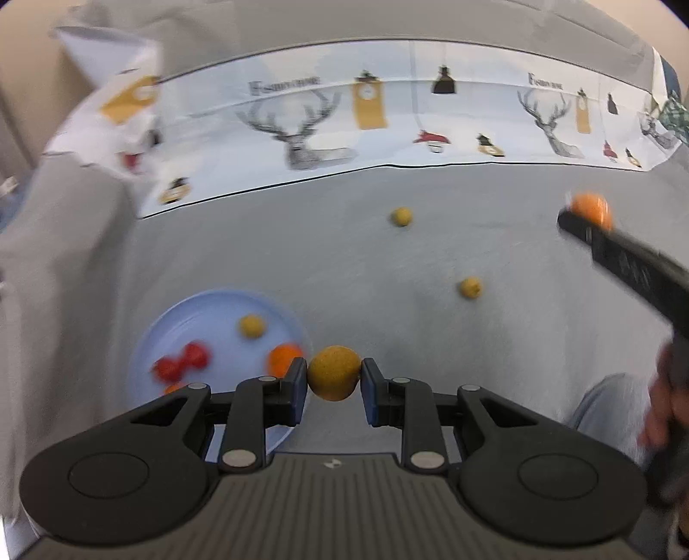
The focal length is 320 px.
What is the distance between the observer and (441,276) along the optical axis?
1.271 ft

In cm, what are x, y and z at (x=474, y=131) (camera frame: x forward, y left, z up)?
(58.0, -29.3, 33.4)

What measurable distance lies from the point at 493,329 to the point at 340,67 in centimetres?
51.6

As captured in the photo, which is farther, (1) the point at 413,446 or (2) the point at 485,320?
(2) the point at 485,320

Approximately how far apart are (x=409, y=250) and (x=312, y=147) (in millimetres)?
284

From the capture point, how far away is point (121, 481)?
0.044m

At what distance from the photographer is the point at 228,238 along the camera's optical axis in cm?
42.9

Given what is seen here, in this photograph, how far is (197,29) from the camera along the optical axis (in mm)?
384

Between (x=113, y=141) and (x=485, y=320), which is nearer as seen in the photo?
(x=485, y=320)

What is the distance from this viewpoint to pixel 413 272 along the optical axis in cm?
39.2

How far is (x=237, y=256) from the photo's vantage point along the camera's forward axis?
1.344ft

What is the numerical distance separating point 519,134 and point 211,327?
0.730m

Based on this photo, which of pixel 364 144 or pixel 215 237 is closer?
pixel 215 237

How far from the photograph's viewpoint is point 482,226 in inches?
17.17

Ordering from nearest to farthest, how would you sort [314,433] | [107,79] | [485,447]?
[485,447], [314,433], [107,79]

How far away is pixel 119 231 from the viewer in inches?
15.18

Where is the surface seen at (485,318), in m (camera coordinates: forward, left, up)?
(0.350, -0.176, -0.036)

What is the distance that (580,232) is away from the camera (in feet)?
0.666

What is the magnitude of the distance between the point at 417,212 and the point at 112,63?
0.597 meters

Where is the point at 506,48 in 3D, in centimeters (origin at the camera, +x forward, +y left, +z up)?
(47.5, -36.8, 52.1)

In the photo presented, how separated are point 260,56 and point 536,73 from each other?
0.613 meters

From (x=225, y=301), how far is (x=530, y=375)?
1.172ft

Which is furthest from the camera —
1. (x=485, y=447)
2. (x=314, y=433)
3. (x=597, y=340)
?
(x=597, y=340)
